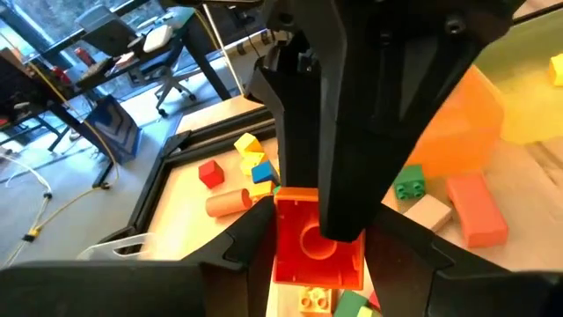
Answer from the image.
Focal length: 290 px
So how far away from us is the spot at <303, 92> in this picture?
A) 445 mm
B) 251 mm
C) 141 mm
C
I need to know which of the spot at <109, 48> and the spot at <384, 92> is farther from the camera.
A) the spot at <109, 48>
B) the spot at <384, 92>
A
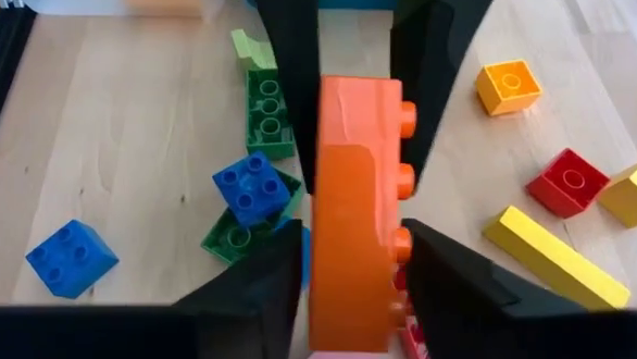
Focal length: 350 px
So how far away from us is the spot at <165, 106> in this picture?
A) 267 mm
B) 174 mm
A
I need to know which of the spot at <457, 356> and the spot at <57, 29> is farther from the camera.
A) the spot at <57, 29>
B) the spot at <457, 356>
A
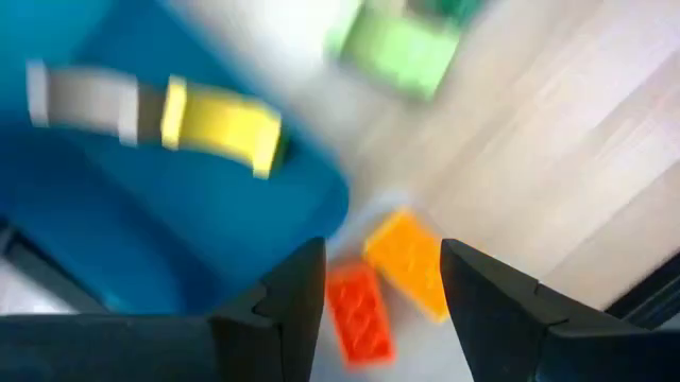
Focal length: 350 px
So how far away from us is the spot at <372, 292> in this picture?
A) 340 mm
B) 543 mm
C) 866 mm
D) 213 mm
D
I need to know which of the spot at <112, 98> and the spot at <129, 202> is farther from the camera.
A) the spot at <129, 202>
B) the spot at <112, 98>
A
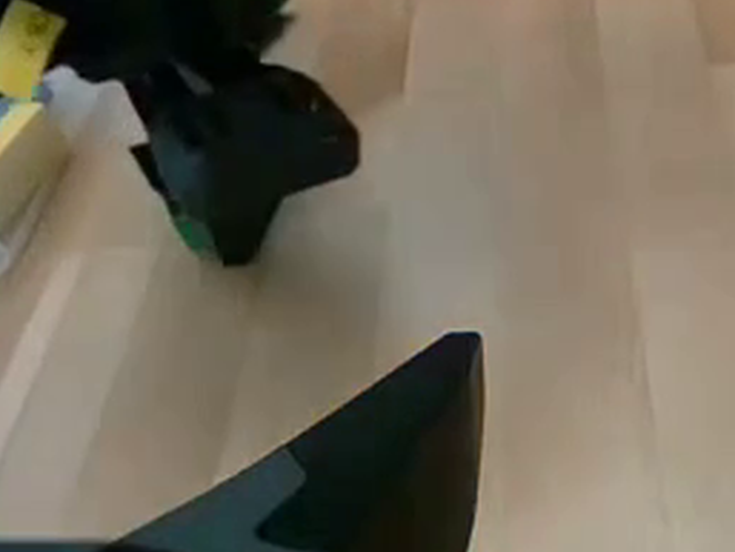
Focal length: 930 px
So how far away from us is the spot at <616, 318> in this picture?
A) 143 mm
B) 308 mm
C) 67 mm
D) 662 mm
B
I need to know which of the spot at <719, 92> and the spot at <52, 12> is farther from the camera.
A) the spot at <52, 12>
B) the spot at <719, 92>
B
